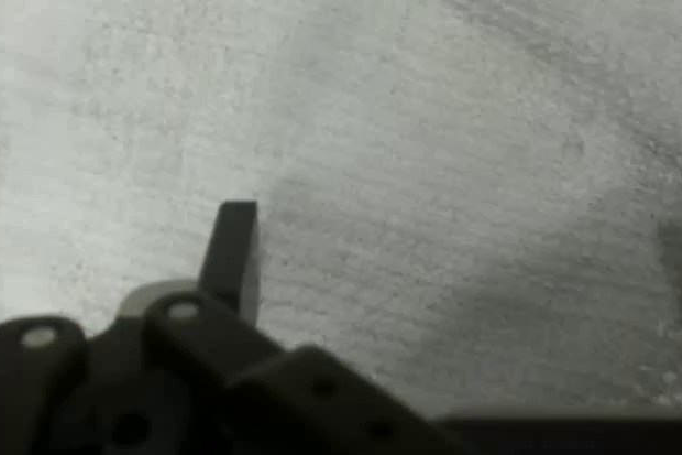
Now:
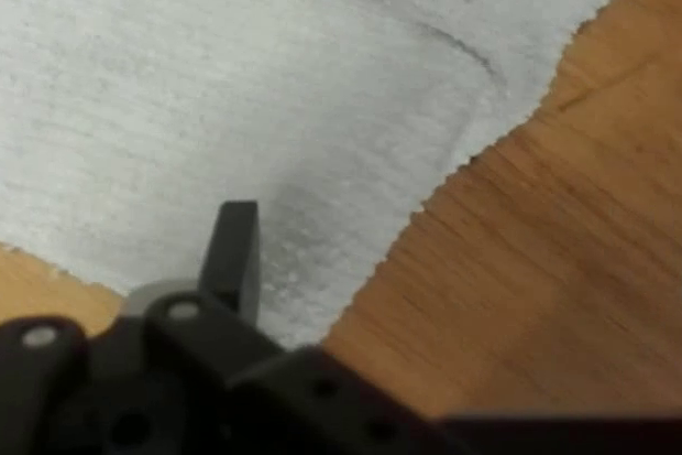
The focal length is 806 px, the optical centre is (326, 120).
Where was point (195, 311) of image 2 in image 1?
on the gripper
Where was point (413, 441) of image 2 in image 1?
on the gripper
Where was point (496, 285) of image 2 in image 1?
out of view
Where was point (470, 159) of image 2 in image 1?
out of view
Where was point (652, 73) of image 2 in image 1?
out of view
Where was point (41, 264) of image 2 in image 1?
out of view
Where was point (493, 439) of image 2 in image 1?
on the gripper
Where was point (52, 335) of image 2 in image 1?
on the gripper
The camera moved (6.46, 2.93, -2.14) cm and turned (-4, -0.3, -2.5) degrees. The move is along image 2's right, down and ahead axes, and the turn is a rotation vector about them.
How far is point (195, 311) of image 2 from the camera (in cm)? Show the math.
Match in image 1: it moves with the camera, so can't triangulate
Depth by eye ≈ 11.4 cm
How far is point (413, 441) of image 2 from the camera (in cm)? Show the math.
Match in image 1: it moves with the camera, so can't triangulate
Depth by eye ≈ 8.2 cm
